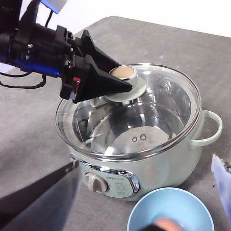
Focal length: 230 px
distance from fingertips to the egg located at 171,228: 23.9 cm
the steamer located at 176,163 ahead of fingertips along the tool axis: 18.1 cm
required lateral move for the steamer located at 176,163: Right
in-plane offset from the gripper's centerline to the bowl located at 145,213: Left by 0.5 cm; down by 19.3 cm
